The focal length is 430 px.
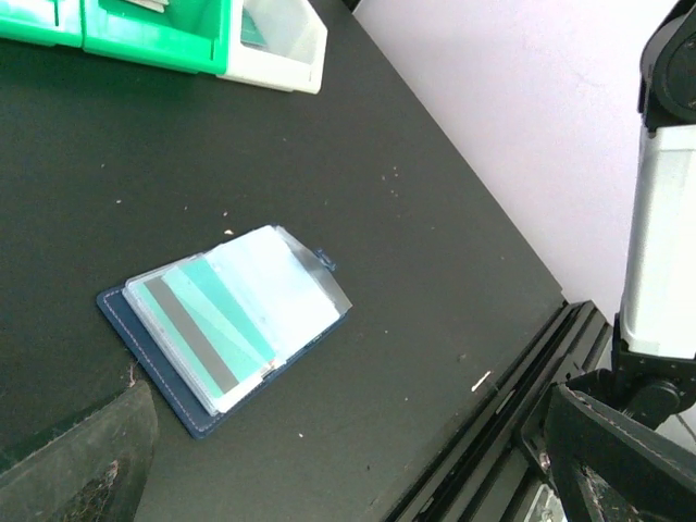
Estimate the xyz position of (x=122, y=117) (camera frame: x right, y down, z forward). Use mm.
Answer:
(-179, -116, 334)

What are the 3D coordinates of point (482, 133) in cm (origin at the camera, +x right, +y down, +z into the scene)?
(23.7, -23.3, 75.5)

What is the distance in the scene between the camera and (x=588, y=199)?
0.68m

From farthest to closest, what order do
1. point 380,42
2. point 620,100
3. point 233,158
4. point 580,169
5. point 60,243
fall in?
point 380,42, point 580,169, point 620,100, point 233,158, point 60,243

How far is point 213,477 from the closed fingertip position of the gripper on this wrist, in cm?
18.2

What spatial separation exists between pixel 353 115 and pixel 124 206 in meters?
0.35

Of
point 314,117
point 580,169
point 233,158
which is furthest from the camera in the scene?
point 580,169

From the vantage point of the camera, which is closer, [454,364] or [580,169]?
[454,364]

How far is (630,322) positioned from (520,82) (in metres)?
0.49

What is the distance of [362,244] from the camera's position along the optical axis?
0.43 meters

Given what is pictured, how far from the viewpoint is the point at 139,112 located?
0.35 metres

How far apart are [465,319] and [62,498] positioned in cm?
43.8

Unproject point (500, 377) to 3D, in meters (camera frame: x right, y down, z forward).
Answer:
(0.161, 0.120, 0.450)

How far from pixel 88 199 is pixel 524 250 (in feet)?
1.93

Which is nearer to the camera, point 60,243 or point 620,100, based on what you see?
point 60,243

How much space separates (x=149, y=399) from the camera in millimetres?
94

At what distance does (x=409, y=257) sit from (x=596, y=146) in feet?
1.34

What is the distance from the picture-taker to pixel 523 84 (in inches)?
27.43

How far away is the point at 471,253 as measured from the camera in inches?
21.79

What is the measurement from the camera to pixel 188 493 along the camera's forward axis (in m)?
0.23

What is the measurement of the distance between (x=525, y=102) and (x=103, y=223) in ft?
2.18

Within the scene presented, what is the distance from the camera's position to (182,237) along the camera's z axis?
308 millimetres

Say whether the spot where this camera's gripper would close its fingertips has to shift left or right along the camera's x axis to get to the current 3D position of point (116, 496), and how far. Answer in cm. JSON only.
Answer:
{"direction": "left", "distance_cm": 4.5}

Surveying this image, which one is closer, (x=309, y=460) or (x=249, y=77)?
(x=309, y=460)

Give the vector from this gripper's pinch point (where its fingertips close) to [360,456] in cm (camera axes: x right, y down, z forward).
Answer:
(0.8, 10.2, 20.4)

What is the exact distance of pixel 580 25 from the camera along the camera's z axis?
0.63 meters

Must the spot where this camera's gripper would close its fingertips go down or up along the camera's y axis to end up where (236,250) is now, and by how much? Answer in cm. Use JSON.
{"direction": "up", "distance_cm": 4.3}
